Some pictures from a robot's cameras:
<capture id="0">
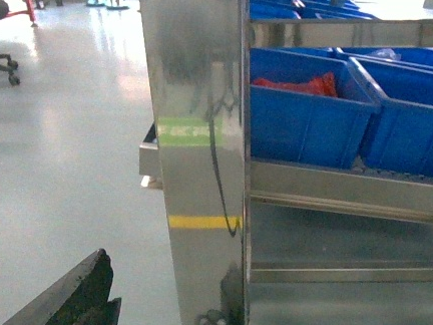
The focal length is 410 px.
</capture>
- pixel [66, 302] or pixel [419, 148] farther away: Pixel [419, 148].
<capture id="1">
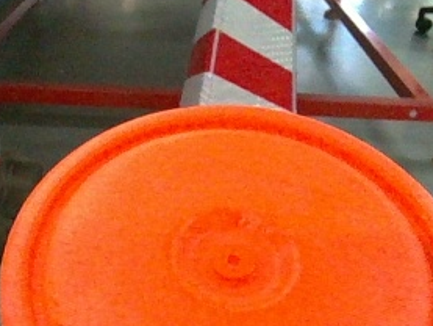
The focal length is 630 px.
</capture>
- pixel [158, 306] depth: 6 centimeters.
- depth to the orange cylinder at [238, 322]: 6 centimeters.
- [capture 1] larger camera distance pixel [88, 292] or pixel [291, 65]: Pixel [291, 65].
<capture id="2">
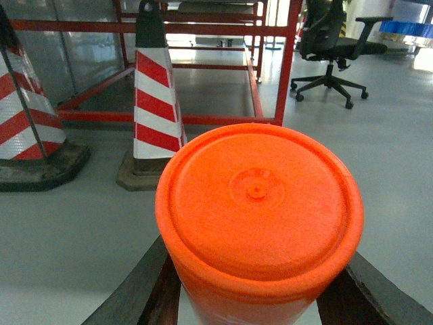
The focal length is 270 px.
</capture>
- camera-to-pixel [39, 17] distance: 149 centimeters.
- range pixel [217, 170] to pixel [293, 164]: 2 centimeters.
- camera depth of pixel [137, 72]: 98 centimeters.
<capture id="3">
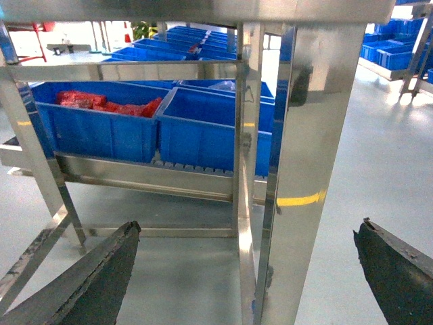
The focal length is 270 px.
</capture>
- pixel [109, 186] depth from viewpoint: 94 centimeters.
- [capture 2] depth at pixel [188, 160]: 7 centimeters.
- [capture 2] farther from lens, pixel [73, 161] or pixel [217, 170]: Pixel [73, 161].
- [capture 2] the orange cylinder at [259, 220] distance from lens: 6 centimeters.
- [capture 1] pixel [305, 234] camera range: 7 centimeters.
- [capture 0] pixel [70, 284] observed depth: 8 centimeters.
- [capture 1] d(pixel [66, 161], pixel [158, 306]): 2 centimeters.
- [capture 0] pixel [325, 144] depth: 88 centimeters.
